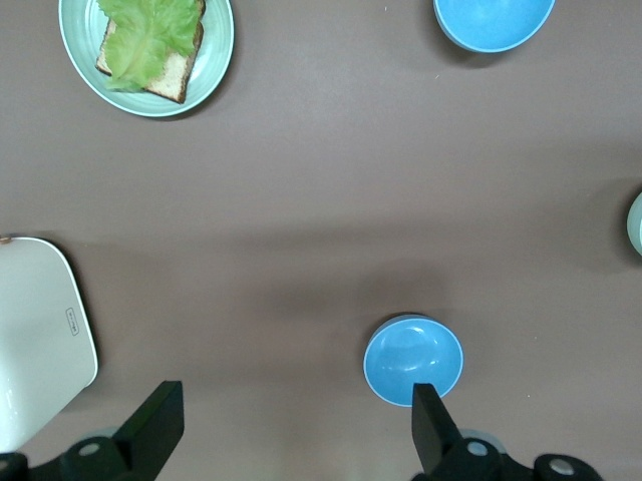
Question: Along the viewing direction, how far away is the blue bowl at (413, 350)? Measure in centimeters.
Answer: 56.3 cm or so.

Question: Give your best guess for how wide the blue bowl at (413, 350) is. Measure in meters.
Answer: About 0.129 m.

